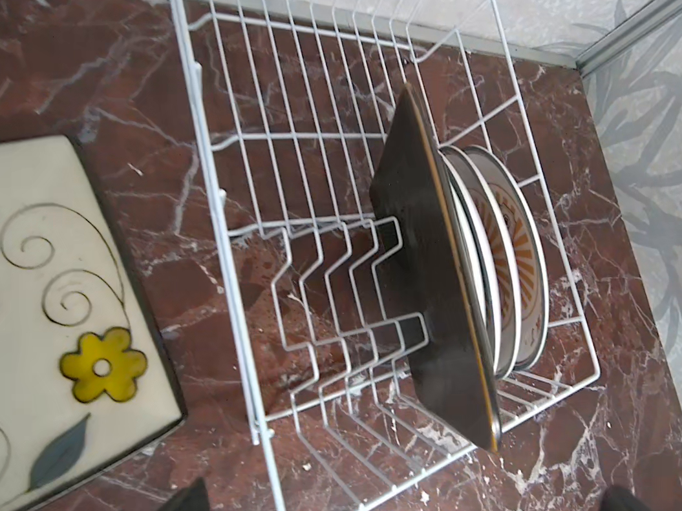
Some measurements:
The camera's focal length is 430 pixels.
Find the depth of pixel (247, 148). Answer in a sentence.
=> The camera sees pixel (247, 148) at a depth of 42.8 cm.
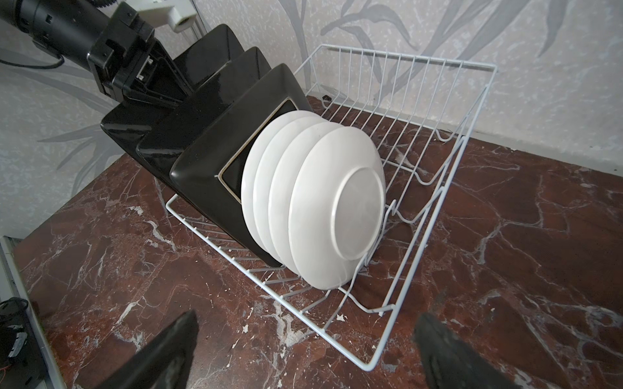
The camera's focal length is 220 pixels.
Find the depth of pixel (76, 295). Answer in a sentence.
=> The camera sees pixel (76, 295) at a depth of 39.9 cm.
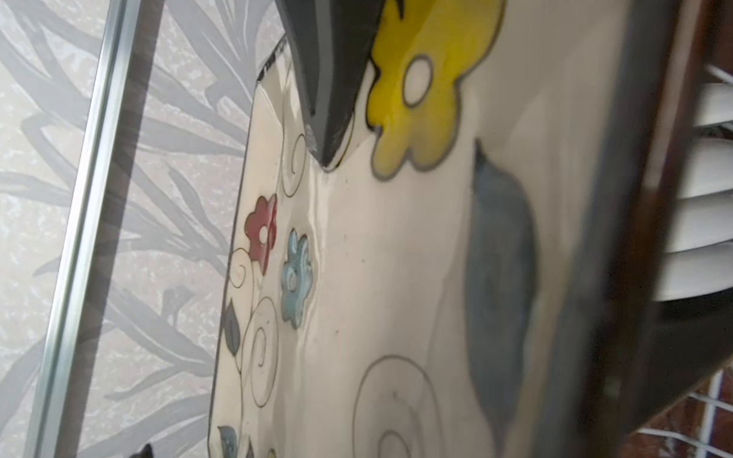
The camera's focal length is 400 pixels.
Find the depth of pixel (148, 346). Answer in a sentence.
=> The camera sees pixel (148, 346) at a depth of 45.8 cm.
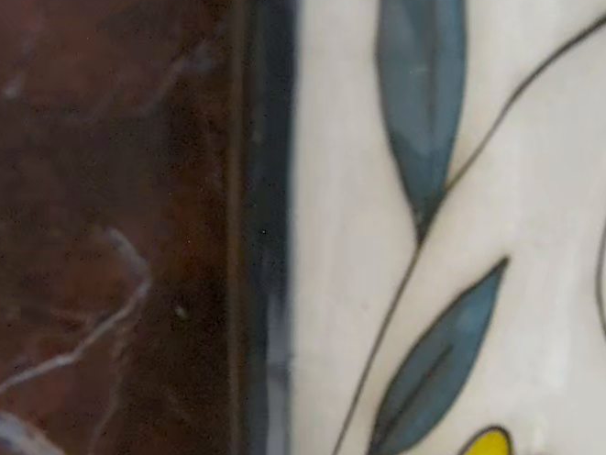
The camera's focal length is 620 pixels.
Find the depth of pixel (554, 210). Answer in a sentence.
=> The camera sees pixel (554, 210) at a depth of 8.6 cm.
